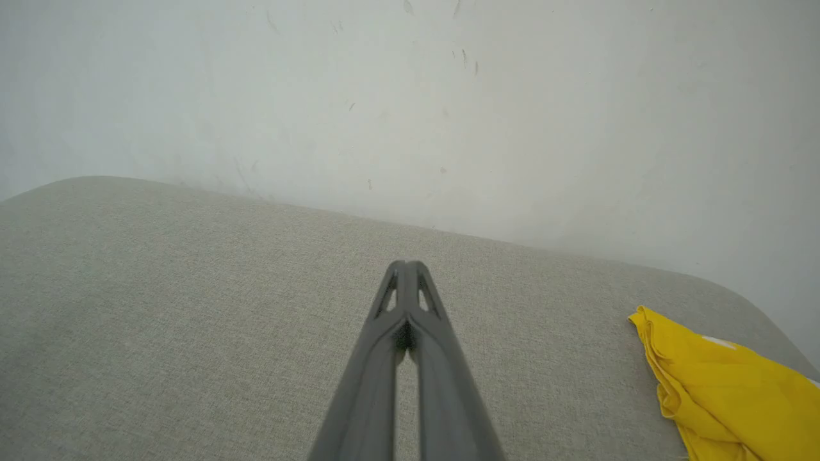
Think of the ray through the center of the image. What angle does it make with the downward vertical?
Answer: 60°
